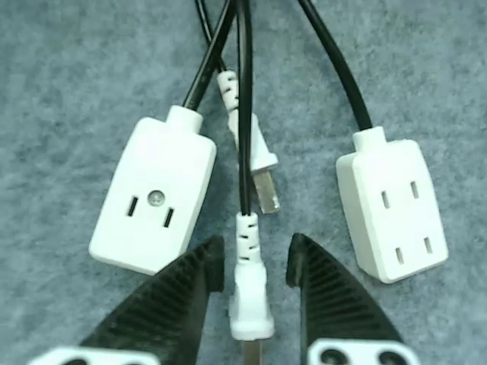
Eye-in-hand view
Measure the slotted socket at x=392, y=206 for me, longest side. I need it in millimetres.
58 millimeters.
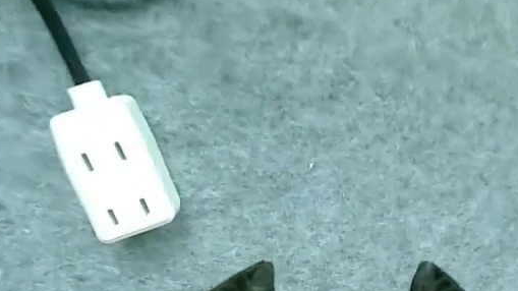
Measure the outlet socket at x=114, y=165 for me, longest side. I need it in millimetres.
57 millimeters.
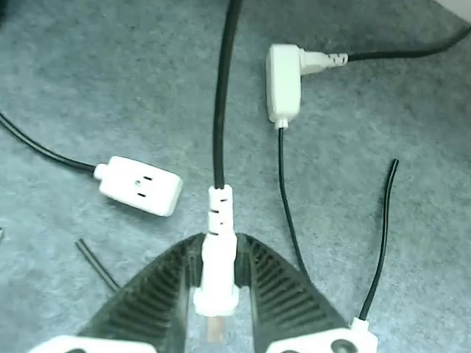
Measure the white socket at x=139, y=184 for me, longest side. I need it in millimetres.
60 millimeters.
